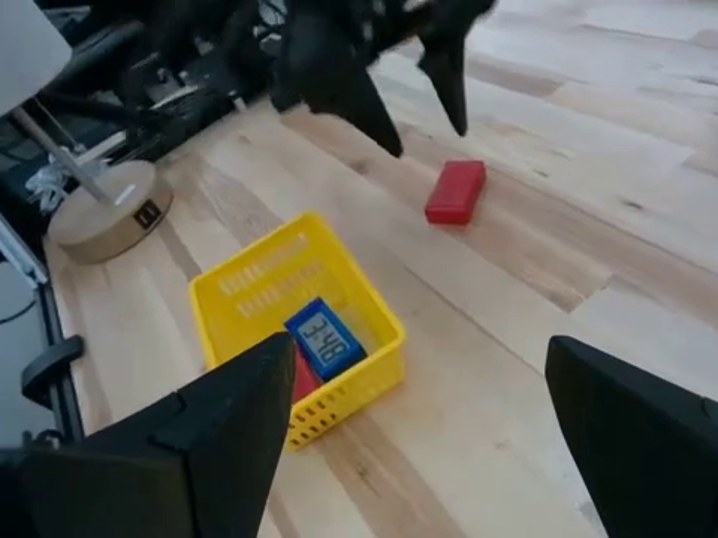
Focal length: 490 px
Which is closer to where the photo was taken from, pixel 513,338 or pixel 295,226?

Between pixel 513,338 and pixel 295,226, the one more in the foreground is pixel 513,338.

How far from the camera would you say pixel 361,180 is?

Pixel 361,180 appears at a camera distance of 19.0in.

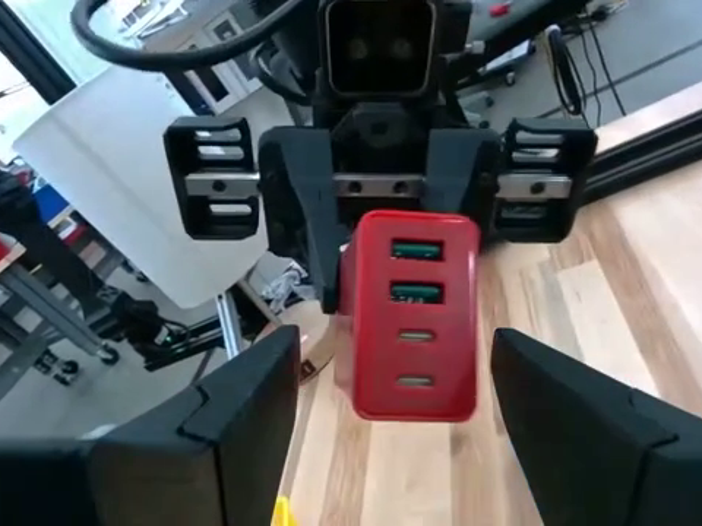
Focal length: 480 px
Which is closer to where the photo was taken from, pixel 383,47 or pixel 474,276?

Between pixel 383,47 and pixel 474,276, the one more in the foreground is pixel 474,276.

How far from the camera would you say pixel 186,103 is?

Pixel 186,103 appears at a camera distance of 20.8in.

